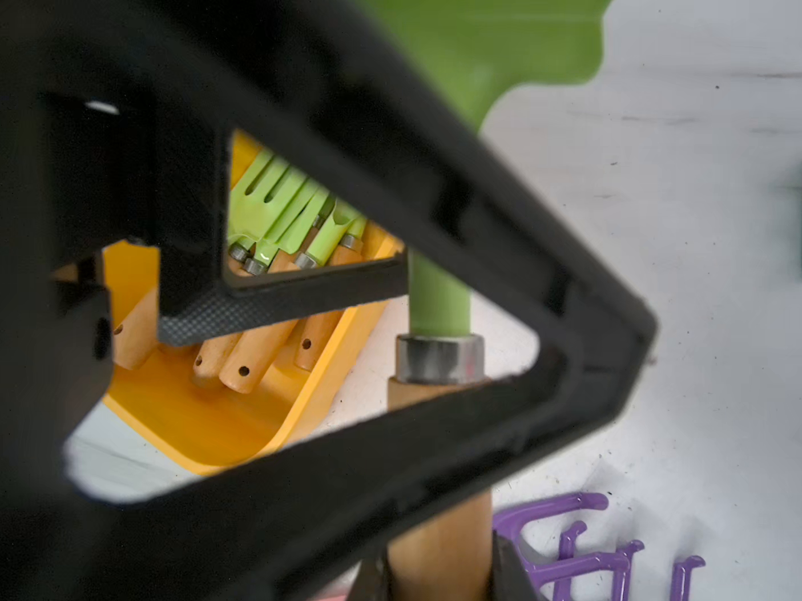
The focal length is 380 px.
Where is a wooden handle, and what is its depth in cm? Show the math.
Pixel: (439, 557)
Edge pixels: (390, 587), (488, 587)
Size in the image = 488 − 390 = 98 px
Actual size ≈ 1.9 cm
Depth = focal length × actual size ÷ size in the image = 380 × 1.9 ÷ 98 = 7.4 cm
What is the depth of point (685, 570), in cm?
21.5
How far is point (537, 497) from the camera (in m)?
0.23
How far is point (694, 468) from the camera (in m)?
0.22
